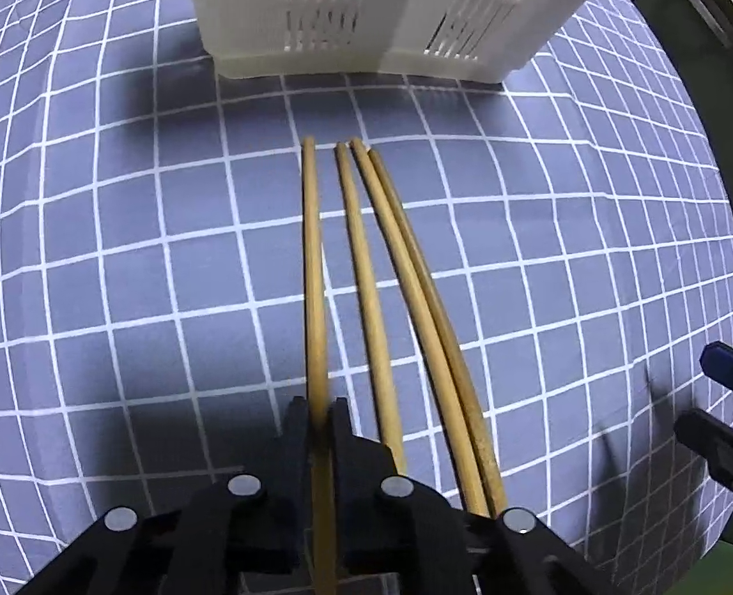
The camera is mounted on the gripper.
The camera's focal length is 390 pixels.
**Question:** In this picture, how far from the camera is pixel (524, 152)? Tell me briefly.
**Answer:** 160 millimeters.

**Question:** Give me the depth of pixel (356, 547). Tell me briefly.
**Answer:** Approximately 64 millimeters.

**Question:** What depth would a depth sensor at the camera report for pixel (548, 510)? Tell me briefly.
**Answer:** Looks like 145 millimeters.

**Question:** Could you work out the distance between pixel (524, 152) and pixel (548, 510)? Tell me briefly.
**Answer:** Looks like 160 millimeters.

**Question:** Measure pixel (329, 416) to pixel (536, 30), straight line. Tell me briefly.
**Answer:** That's roughly 163 millimeters.

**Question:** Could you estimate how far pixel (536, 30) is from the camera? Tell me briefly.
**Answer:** 117 millimeters from the camera.

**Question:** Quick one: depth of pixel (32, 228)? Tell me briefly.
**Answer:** Somewhere near 112 millimeters.

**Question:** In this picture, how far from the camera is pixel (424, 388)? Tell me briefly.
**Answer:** About 138 millimeters.

